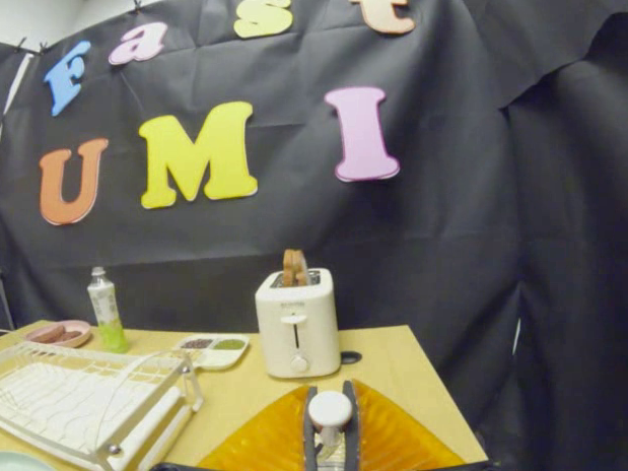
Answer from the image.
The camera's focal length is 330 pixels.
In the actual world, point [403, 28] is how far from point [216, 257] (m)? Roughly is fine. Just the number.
0.98
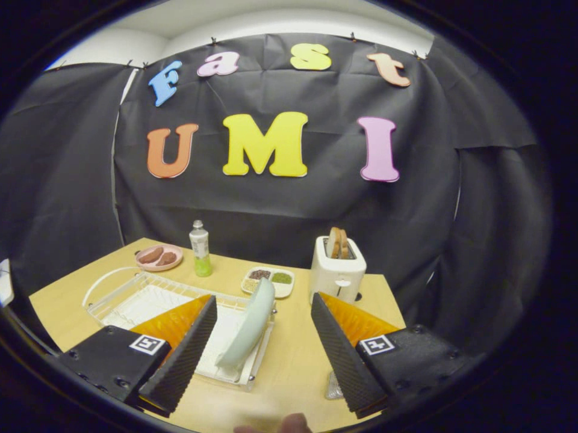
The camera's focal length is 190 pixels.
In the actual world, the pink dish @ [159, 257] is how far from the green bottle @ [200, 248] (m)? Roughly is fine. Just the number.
0.25
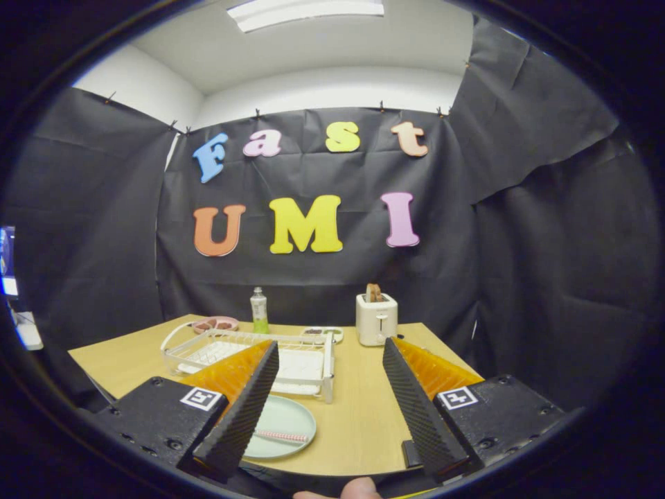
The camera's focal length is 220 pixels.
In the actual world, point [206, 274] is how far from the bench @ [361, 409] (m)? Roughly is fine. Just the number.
1.03
